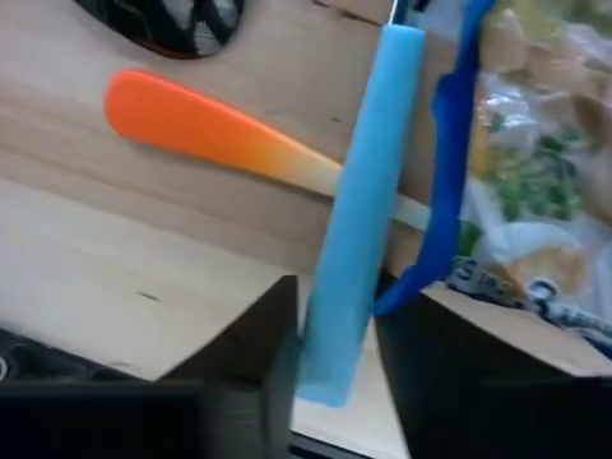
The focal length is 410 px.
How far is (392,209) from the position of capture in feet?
0.292

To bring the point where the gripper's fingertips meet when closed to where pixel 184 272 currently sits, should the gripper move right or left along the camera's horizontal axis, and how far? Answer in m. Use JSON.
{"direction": "left", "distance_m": 0.042}

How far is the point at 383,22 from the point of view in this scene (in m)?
0.073

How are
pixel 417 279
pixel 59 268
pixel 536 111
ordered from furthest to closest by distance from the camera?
pixel 59 268 > pixel 417 279 > pixel 536 111

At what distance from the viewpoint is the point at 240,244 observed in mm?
103

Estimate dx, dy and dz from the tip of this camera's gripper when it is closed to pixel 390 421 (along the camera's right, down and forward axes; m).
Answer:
(0.016, 0.042, 0.019)

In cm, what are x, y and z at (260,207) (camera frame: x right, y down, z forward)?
(-1.1, -0.5, 9.7)

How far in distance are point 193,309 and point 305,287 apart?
34 mm

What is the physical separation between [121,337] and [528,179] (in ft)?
0.394

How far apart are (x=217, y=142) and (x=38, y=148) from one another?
47 mm

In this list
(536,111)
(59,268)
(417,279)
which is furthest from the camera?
(59,268)

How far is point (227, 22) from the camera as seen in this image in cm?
7.5

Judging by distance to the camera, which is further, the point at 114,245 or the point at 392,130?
the point at 114,245

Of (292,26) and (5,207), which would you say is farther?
(5,207)

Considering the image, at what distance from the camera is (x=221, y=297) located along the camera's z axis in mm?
113

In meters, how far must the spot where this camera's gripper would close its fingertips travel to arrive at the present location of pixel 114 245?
0.062

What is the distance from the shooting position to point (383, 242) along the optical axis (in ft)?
0.303

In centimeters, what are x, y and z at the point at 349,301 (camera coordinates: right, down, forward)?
(1.0, 1.7, 9.7)

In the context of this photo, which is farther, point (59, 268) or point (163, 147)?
point (59, 268)

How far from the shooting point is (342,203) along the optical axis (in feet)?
0.291

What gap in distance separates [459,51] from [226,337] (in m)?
0.067

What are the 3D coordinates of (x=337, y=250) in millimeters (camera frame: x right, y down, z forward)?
(7, 5, 92)

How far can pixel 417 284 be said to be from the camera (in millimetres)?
96

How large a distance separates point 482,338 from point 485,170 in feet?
0.103

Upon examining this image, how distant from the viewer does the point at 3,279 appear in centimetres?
12.5

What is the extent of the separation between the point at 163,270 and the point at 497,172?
0.084 m

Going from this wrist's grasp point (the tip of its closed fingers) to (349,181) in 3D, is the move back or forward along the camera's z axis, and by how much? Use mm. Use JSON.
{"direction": "back", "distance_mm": 23}
